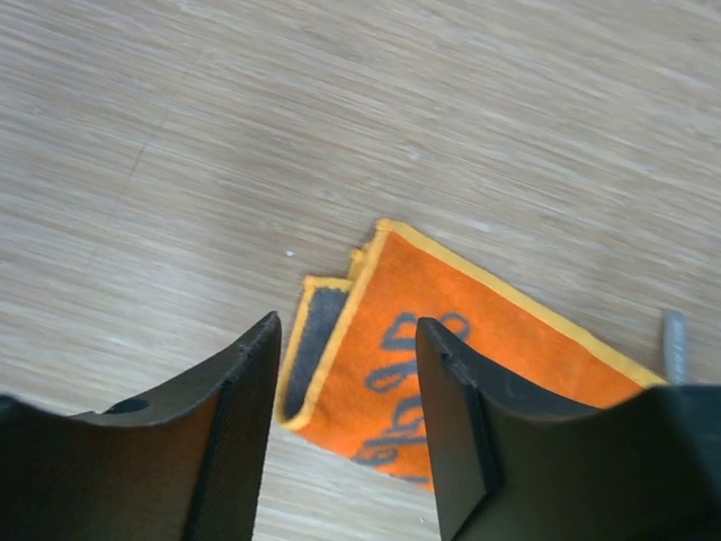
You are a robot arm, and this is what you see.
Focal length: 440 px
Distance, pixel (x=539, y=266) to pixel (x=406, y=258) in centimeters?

Roughly 8.7 centimeters in a straight line.

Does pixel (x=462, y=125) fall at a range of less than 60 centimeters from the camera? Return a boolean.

true

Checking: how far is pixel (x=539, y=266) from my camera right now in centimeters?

Its depth is about 28.2 centimeters.

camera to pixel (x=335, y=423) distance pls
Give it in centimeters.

It's roughly 25.6 centimeters from the lens.

